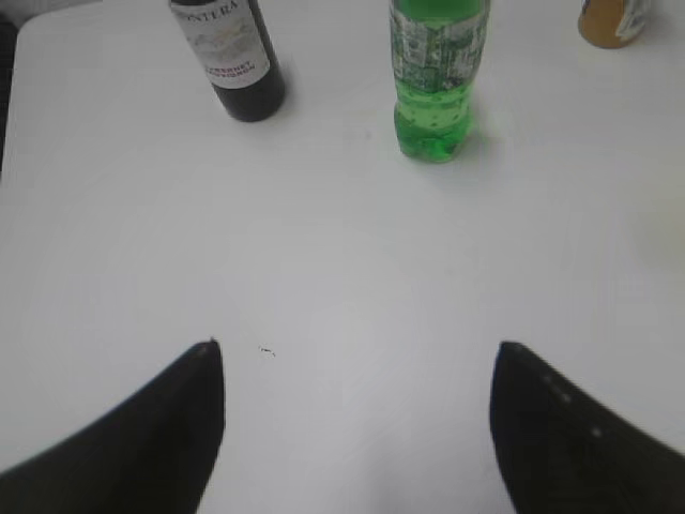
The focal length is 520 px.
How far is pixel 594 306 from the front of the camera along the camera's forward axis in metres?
0.369

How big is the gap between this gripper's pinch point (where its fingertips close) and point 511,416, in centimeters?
3.4

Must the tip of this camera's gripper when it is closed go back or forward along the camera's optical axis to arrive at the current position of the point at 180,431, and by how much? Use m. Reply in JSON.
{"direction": "back", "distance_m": 0.026}

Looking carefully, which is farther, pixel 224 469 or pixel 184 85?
pixel 184 85

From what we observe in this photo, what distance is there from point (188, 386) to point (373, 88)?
41.1cm

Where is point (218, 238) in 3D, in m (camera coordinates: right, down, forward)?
(-0.104, -0.003, 0.432)

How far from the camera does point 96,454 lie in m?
0.074

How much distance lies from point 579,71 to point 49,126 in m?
0.480

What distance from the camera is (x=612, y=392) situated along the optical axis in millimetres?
347

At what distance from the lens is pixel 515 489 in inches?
4.14

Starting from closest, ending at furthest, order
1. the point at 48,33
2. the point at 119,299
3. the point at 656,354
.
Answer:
the point at 656,354, the point at 119,299, the point at 48,33

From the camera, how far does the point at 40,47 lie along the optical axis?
1.774 feet

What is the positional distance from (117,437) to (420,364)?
310 mm

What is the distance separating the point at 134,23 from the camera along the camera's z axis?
1.770 feet

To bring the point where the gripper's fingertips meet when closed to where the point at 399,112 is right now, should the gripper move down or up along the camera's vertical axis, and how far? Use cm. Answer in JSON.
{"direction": "up", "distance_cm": 13.0}

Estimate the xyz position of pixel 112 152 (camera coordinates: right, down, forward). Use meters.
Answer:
(-0.210, -0.081, 0.478)

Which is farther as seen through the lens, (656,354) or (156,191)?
(156,191)

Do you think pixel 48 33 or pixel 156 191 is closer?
pixel 156 191

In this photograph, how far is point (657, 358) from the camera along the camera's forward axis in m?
0.351

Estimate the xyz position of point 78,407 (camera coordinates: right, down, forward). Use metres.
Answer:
(-0.196, 0.121, 0.390)

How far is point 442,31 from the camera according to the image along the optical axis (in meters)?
0.298

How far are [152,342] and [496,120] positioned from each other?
328 mm

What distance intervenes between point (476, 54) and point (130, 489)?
0.316 meters

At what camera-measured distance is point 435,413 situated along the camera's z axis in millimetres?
357

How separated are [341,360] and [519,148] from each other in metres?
0.221

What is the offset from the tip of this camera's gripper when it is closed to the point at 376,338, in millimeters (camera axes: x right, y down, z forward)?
(20, 38, 262)

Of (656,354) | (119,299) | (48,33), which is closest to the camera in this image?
(656,354)
